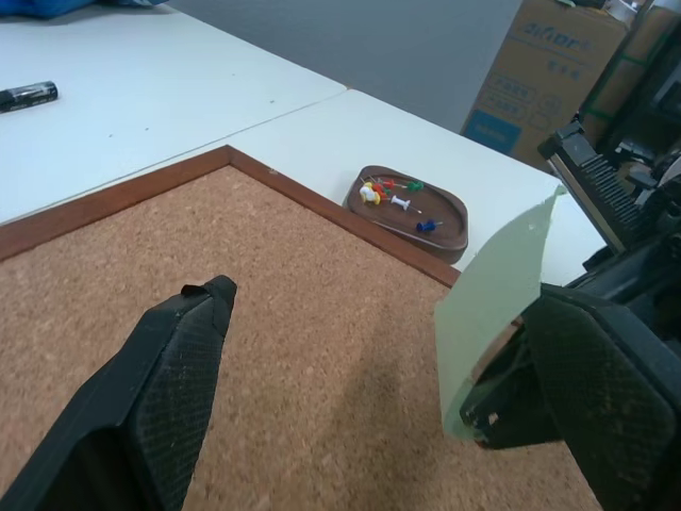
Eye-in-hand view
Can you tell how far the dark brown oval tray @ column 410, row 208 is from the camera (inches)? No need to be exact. Approximately 12 in
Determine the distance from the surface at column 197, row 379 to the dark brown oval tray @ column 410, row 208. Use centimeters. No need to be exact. Approximately 24 cm
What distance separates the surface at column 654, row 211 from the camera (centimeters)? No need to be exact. Approximately 13 cm
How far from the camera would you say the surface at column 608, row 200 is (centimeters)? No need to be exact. Approximately 15 cm
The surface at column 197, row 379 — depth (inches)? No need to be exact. Approximately 3 in
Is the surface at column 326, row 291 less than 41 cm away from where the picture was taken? Yes
